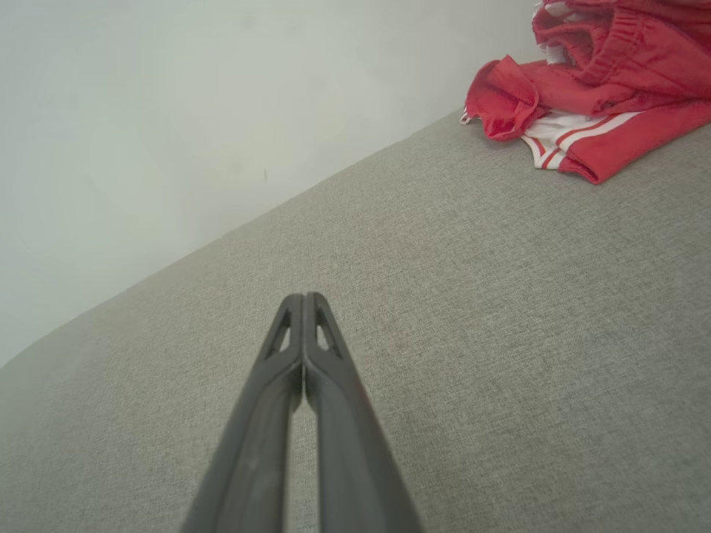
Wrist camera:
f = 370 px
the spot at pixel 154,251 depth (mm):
624
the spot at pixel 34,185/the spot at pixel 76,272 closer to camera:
spot at pixel 34,185
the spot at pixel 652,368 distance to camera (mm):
150
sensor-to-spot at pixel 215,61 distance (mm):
477
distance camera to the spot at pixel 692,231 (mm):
183
